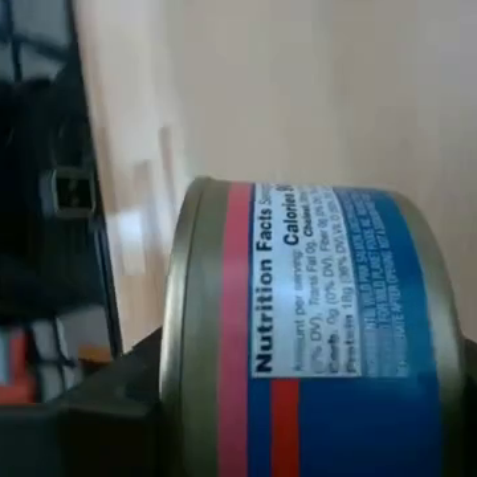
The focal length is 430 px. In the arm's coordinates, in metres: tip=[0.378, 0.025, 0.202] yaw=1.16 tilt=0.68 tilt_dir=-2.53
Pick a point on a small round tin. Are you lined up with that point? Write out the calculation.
Small round tin: pixel (308, 330)
Where the gripper would land if lowered vertically: (448, 263)
Error right in the image ≈ 0.023 m, ignoring height (the point only appears left of the landing spot because of the viewpoint)
Error up in the image ≈ 0.007 m, ignoring height (the point only appears below the landing spot because of the viewpoint)
Image right, in the arm's axes = (cos(yaw), sin(yaw)) = (cos(1.16), sin(1.16)) = (0.399, 0.917)
Image up, in the arm's axes = (-sin(yaw), cos(yaw)) = (-0.917, 0.399)
Move = error right * image right + error up * image up = 0.023 * (0.399, 0.917) + 0.007 * (-0.917, 0.399) = (0.003, 0.024) m
Target = tip + move = (0.378, 0.025) + (0.003, 0.024) = (0.381, 0.049) m
Length of the move = sqrt(0.003^2 + 0.024^2) = 0.024 m
Lined up (within 0.02 m)? 0.024 >= 0.02, so no
